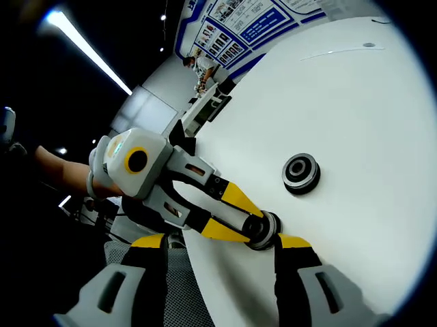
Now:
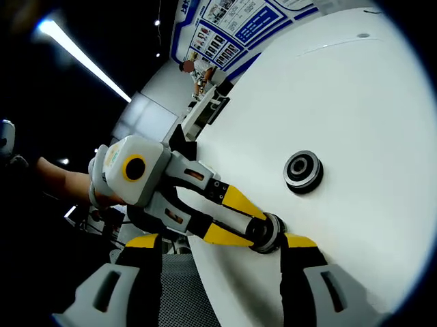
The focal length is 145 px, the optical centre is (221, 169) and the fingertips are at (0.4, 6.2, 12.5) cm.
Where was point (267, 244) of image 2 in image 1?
[263, 241]
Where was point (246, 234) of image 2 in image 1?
[242, 230]
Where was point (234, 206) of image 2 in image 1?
[233, 202]
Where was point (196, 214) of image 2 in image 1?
[194, 208]
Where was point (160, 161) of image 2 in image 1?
[162, 154]
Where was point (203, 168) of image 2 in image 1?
[204, 164]
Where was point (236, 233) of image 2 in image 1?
[233, 229]
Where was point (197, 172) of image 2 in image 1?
[198, 168]
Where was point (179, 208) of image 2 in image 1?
[178, 202]
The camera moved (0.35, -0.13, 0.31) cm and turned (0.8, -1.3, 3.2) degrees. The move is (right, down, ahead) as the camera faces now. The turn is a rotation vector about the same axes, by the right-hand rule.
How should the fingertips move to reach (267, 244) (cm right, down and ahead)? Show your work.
In image 1: (263, 241)
Lens distortion: too large to triangulate
Estimated depth: about 11.4 cm
Right of the camera: about 4.2 cm
Down from the camera: about 6.9 cm
Offset = (right, down, depth) - fingertips = (4.2, 6.9, 11.4) - (0.4, 6.2, 12.5) = (3.8, 0.7, -1.1) cm
Would closing now pinch that exact spot? maybe
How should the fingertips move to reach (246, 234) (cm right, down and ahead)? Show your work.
In image 1: (242, 230)
Lens distortion: small
With the camera's turn undone = (242, 230) rotated by (-0.8, 1.3, -3.2) degrees = (249, 231)
Disparity in x = 249 - 246 = 3 px, too small to triangulate
Estimated depth: about 13.7 cm
Right of the camera: about 2.6 cm
Down from the camera: about 6.7 cm
Offset = (right, down, depth) - fingertips = (2.6, 6.7, 13.7) - (0.4, 6.2, 12.5) = (2.2, 0.5, 1.2) cm
Would closing now pinch that exact spot? maybe
